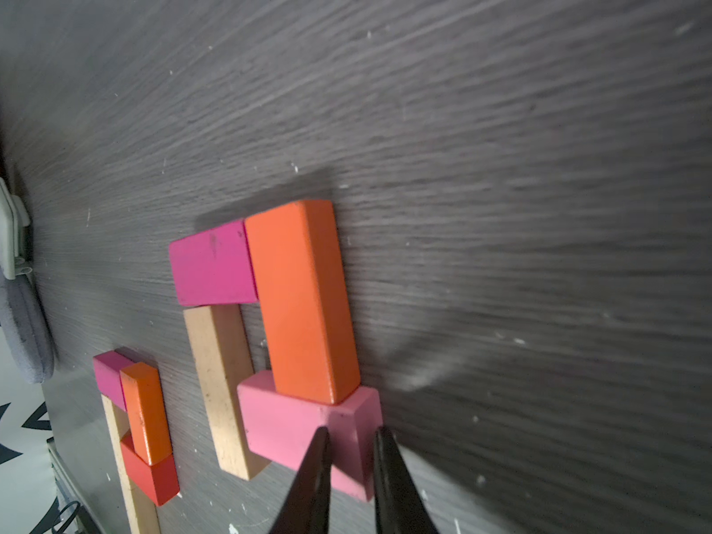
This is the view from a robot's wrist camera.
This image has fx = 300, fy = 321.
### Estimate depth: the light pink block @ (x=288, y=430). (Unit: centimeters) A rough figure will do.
About 11 cm from the camera.

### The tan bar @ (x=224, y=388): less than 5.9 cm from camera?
no

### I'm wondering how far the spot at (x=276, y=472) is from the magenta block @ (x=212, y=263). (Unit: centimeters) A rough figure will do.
10 cm or so.

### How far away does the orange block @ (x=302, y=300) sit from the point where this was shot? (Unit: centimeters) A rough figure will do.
Looks like 9 cm.

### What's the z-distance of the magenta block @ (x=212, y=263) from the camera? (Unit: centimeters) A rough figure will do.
Close to 12 cm.

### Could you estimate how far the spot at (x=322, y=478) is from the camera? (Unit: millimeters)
Around 74 mm.

